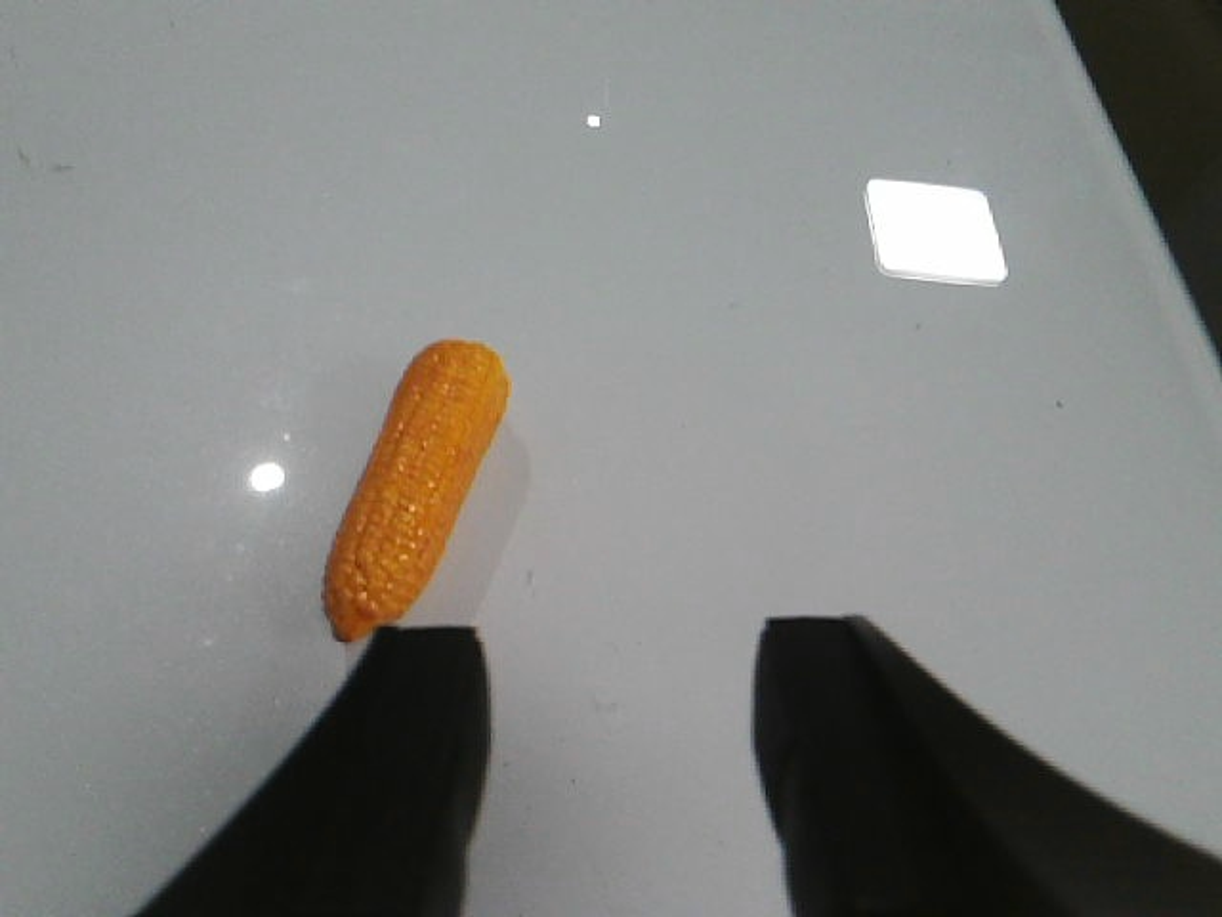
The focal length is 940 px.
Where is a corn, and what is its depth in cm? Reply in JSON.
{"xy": [447, 405], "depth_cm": 37.1}
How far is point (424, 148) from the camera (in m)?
0.52
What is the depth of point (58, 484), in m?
0.38
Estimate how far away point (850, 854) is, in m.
0.09
